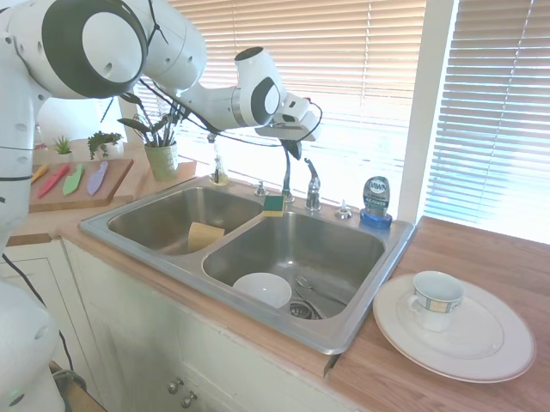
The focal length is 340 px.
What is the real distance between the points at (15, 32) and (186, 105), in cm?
34.4
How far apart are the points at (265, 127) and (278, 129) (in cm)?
4.4
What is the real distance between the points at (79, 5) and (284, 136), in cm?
60.5
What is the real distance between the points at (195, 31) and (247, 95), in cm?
19.4
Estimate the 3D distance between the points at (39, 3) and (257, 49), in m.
0.440
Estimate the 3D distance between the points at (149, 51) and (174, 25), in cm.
5.4
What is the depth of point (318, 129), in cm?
84.2
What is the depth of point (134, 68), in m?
0.384
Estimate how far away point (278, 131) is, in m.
0.895
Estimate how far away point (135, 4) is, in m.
0.428
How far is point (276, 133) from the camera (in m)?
0.906
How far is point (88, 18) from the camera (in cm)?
33.3
